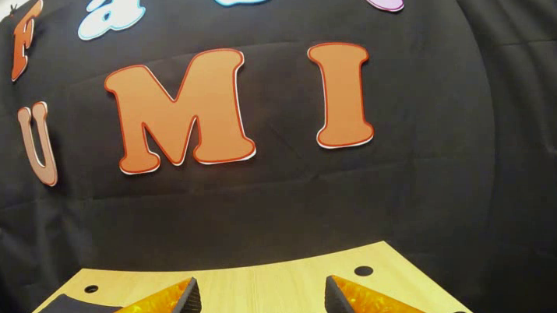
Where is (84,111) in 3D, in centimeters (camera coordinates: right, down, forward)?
(-49.7, -14.4, 49.6)

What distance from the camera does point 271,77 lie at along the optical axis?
1.892 feet

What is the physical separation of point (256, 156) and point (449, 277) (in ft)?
2.806

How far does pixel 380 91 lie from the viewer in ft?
2.136

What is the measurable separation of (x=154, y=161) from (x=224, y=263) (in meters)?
0.398

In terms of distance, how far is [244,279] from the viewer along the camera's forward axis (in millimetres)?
620

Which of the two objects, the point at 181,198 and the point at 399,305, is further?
the point at 181,198

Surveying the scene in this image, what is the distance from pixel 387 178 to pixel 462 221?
366mm

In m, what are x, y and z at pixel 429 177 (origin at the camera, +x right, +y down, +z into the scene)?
(0.513, 0.069, 0.732)

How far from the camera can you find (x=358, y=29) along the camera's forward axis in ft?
1.998

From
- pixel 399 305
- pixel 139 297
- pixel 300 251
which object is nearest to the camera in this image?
pixel 399 305

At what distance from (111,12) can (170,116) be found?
0.422 m

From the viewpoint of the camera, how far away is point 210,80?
541 mm

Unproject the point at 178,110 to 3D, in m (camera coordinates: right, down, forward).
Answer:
(-0.229, -0.123, 0.535)

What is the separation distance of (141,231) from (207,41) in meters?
0.607

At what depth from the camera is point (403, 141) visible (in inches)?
27.35

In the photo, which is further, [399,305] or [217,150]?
[217,150]

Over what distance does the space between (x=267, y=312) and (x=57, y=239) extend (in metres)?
0.733

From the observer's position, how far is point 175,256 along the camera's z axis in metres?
0.637

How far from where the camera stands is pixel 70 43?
455 mm

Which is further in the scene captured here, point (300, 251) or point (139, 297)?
point (300, 251)

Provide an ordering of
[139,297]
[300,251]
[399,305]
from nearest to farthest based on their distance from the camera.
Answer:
[399,305] → [139,297] → [300,251]

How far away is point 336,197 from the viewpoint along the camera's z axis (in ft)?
2.243
